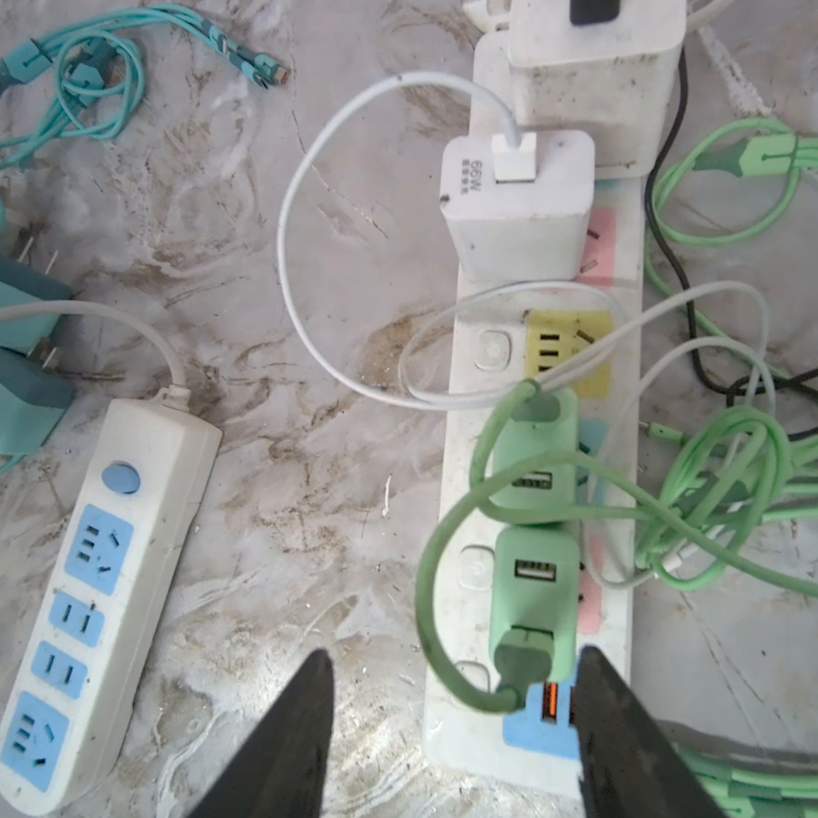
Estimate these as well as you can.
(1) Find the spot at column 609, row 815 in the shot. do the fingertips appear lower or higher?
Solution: Higher.
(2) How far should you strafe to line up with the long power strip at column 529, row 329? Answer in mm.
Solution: Right by 29 mm.
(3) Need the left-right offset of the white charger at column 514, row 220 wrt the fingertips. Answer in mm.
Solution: Right by 18 mm.
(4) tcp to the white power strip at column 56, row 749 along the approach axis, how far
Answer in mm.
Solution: 68 mm.
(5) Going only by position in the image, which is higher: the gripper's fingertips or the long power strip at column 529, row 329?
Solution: The long power strip at column 529, row 329.
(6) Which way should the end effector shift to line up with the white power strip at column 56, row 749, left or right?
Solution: Left.
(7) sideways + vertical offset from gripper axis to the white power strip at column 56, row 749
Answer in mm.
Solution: Left by 189 mm, down by 149 mm.
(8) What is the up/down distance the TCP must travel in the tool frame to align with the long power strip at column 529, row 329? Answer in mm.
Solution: Up by 24 mm.
